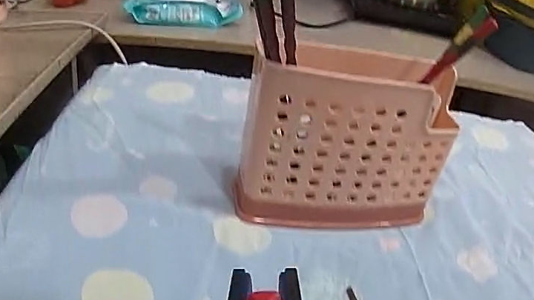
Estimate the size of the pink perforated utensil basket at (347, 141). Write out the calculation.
Physical size ≈ 16.0 cm
Opposite edges: (335, 227), (363, 50)
Size in the image = sqrt((363 - 335)^2 + (227 - 50)^2) = 179 px
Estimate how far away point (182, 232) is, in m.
0.370
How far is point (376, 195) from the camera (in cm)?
39.8
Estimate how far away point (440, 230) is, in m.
0.421
